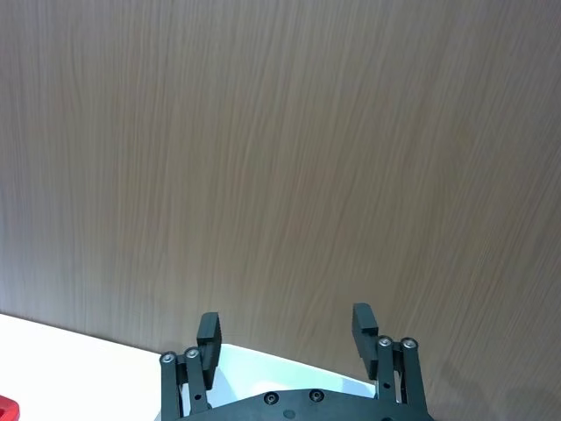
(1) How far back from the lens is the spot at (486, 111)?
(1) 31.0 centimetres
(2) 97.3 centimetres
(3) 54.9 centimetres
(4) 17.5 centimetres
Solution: (1) 31.0 centimetres
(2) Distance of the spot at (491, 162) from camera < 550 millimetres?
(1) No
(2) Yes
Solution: (2) Yes
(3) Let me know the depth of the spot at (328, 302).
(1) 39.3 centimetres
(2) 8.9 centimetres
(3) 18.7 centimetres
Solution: (1) 39.3 centimetres
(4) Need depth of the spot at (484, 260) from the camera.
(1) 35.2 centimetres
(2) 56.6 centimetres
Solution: (1) 35.2 centimetres
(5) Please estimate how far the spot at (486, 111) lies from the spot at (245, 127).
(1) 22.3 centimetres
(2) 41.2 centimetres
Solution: (1) 22.3 centimetres
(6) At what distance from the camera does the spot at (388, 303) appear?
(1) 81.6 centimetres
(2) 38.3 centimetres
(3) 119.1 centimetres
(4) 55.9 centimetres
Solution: (2) 38.3 centimetres
